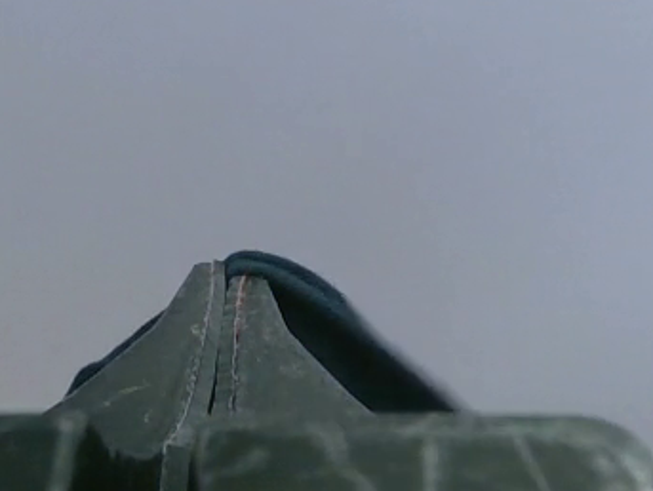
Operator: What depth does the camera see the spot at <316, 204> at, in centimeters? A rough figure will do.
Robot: 51 centimeters.
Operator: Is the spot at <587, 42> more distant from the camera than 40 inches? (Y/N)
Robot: N.
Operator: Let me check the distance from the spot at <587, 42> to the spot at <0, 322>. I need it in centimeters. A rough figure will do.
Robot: 44 centimeters.
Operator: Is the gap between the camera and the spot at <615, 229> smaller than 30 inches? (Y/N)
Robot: Y.
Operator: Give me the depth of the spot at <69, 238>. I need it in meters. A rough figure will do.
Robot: 0.48 meters.
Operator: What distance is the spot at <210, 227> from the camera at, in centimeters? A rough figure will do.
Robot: 50 centimeters.
